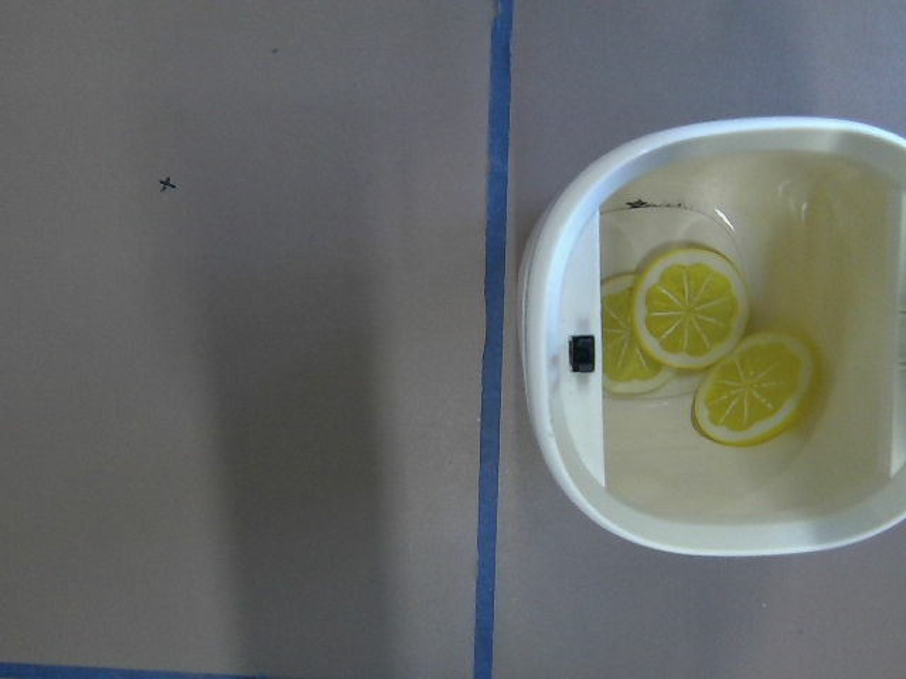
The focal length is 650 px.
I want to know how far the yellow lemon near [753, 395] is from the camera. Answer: 30.3 cm
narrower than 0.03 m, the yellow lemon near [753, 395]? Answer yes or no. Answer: no
